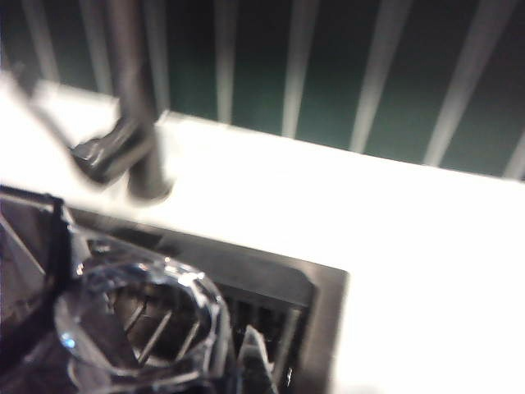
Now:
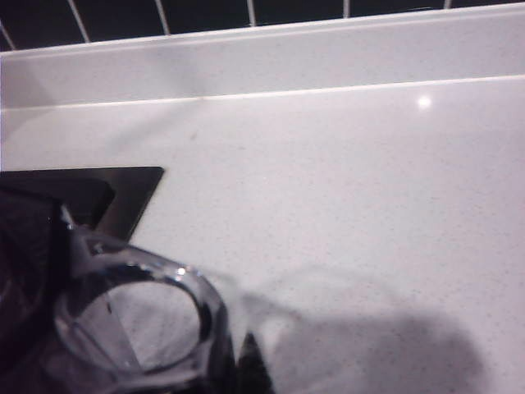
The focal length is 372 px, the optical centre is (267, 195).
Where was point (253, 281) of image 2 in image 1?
out of view
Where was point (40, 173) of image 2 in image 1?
[252, 251]
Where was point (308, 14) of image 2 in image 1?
[482, 169]
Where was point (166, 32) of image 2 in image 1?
[356, 153]
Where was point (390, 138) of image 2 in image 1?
out of view
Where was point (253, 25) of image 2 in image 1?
[431, 165]
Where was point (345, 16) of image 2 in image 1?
[513, 178]
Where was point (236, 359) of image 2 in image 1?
on the gripper
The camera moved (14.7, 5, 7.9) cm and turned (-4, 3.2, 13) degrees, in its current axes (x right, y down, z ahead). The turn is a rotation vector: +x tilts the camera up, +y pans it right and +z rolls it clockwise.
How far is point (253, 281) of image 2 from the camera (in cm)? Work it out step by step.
Same point in image 1: out of view, so can't triangulate
Depth by eye ≈ 19.1 cm
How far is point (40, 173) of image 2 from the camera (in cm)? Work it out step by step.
Same point in image 1: (252, 251)
Lens distortion: small
Corrected for the turn = (252, 251) rotated by (4, -3.2, -13) degrees = (242, 229)
Shift in x = 242 - 40 = 202 px
Pixels from centre = 242 - 267 = -25 px
Depth = (focal length × move right - pixels from centre × move ahead) / shift = (372 × 14.7 - (-25) × 7.9) / 202 = (5468.4 - (-197.5)) / 202 = 5665.9 / 202 = 28.0 cm
